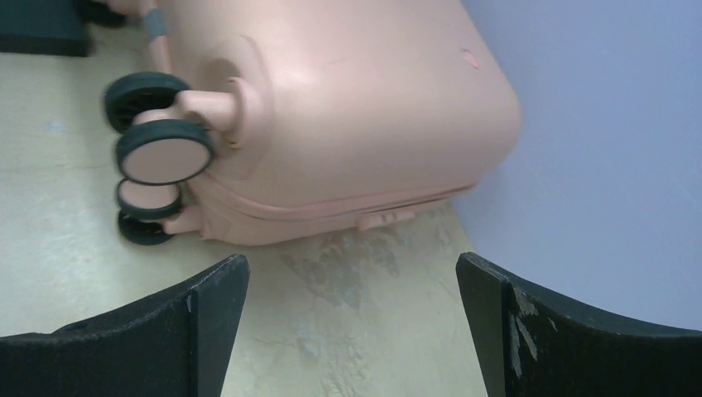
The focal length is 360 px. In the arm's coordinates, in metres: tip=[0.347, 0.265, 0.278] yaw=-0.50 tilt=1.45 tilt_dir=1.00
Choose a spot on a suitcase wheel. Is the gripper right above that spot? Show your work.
Suitcase wheel: at (145, 233)
Going straight down, the gripper lands at: (211, 370)
Offset right in the picture ≈ -0.092 m
Offset up in the picture ≈ 0.107 m
Picture right, in the arm's axes = (cos(yaw), sin(yaw)) = (cos(-0.50), sin(-0.50)) = (0.878, -0.479)
Picture up, in the arm's axes = (-sin(yaw), cos(yaw)) = (0.479, 0.878)
Move = offset right · picture right + offset up · picture up = -0.092 · (0.878, -0.479) + 0.107 · (0.479, 0.878) = (-0.030, 0.138) m
New position = tip + move = (0.347, 0.265) + (-0.030, 0.138) = (0.317, 0.403) m
Distance to move = √((-0.030)² + 0.138²) = 0.141 m
Lined up (within 0.02 m)? 0.141 ≥ 0.02, so no
